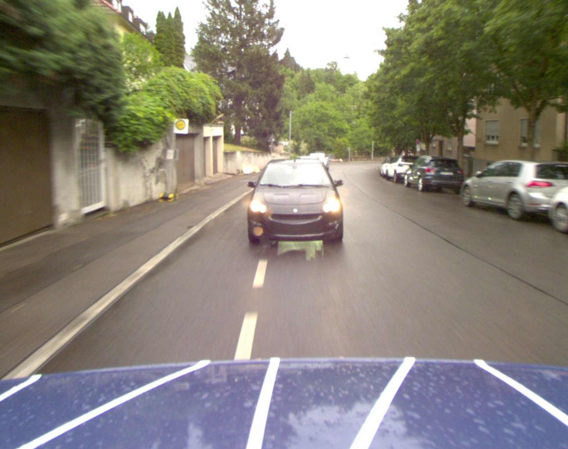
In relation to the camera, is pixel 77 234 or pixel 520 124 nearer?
pixel 77 234

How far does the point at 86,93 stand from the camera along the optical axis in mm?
6340

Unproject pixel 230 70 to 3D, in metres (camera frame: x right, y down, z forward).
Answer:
(-5.81, -16.37, 40.13)

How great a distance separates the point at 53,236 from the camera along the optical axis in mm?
7296

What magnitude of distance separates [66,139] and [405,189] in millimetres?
15475

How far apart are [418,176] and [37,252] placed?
15.2 meters

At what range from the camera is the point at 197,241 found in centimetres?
804

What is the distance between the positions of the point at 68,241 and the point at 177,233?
2.07 metres

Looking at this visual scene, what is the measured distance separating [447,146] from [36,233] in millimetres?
36251

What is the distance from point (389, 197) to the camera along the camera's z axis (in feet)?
50.4

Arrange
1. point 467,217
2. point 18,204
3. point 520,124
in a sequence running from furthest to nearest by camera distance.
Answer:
point 520,124 → point 467,217 → point 18,204

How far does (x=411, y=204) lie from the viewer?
43.6ft

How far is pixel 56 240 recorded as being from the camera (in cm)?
734

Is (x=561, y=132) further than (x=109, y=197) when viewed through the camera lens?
Yes

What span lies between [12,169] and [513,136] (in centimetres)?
2384

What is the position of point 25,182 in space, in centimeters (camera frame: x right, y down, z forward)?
(-428, -71, 644)

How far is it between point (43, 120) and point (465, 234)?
27.4 feet

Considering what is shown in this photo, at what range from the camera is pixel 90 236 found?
25.5 feet

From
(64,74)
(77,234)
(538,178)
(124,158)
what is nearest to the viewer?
(64,74)

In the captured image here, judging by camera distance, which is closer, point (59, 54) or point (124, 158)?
point (59, 54)

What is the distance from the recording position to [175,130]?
12.2 m

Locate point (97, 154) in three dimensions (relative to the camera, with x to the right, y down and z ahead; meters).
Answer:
(-4.33, -1.62, 8.93)

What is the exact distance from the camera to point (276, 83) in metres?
39.0
